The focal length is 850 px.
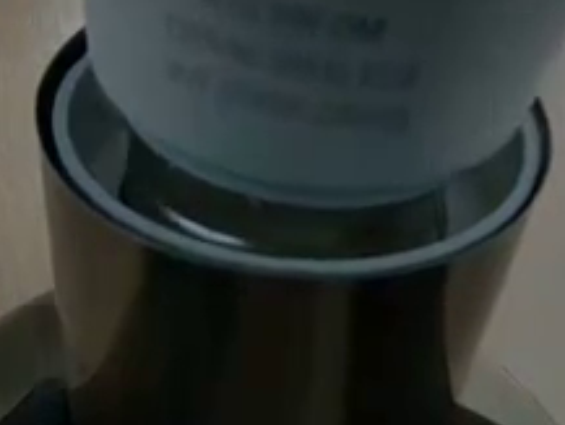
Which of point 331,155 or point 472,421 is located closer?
point 331,155

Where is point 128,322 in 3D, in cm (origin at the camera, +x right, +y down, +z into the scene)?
(-1.2, 0.9, 6.7)

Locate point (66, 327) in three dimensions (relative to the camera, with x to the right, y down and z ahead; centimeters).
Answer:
(-2.0, 1.1, 7.6)

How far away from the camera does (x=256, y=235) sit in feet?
0.206

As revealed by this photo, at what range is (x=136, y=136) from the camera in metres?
0.067

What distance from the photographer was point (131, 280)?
0.208 ft

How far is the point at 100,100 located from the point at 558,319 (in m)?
0.128

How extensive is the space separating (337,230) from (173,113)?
1.5cm

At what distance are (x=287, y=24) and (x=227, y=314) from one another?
0.021m

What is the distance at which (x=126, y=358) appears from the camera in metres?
0.070

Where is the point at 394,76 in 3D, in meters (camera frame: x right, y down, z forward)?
(0.007, -0.008, 0.055)

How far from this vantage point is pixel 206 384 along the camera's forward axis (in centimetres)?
6.7

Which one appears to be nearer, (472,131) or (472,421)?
(472,131)

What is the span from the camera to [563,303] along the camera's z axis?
179 mm

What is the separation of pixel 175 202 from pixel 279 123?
0.038ft

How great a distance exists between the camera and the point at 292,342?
0.063 meters

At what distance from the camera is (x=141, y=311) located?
0.214ft

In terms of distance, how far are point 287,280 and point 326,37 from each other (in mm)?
17

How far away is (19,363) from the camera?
13.4 cm
